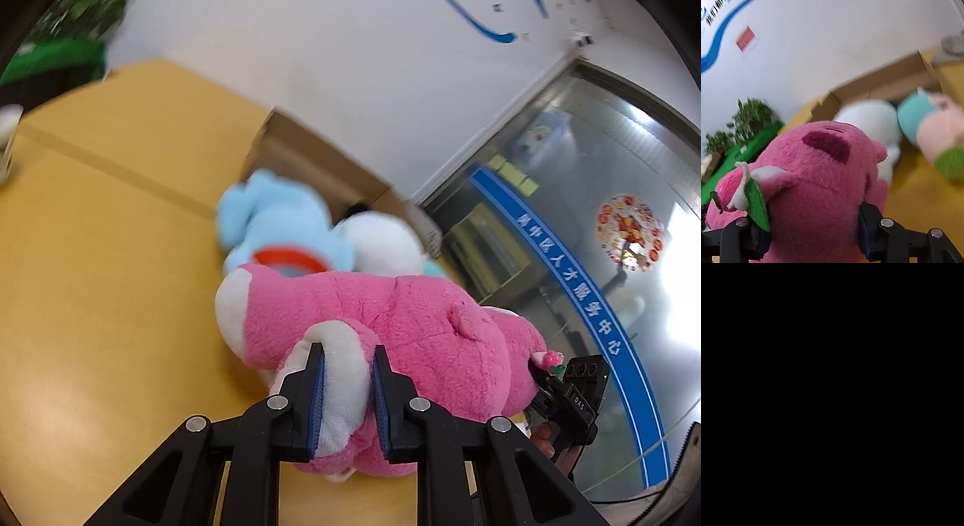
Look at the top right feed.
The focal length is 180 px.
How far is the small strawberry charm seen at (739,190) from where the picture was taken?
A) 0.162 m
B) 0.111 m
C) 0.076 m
C) 0.076 m

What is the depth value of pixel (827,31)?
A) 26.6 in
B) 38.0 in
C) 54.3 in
B) 38.0 in

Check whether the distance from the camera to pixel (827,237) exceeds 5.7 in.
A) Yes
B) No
B) No

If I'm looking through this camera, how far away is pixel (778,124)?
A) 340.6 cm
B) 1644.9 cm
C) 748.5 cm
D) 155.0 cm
D) 155.0 cm

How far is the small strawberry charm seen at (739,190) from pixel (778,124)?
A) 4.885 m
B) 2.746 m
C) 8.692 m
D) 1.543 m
D) 1.543 m

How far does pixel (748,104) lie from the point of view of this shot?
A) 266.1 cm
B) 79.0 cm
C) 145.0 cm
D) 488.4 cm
C) 145.0 cm

